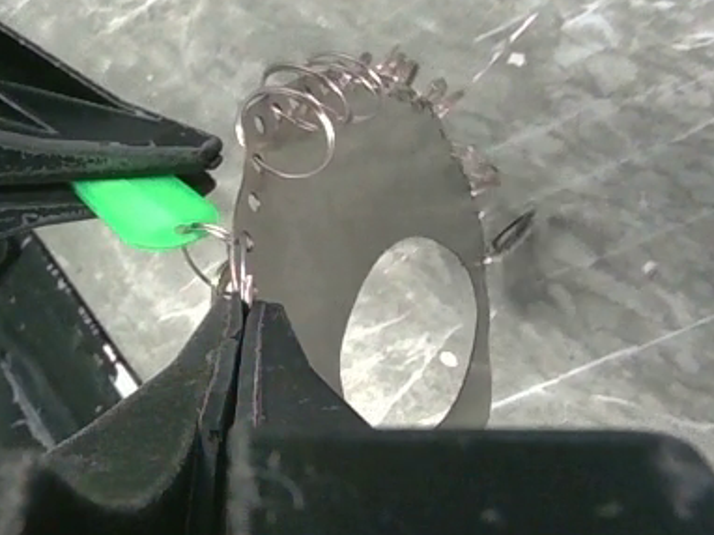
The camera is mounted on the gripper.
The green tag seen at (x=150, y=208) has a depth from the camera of 17.2 cm.
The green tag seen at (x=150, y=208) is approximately 2.5 cm in width.
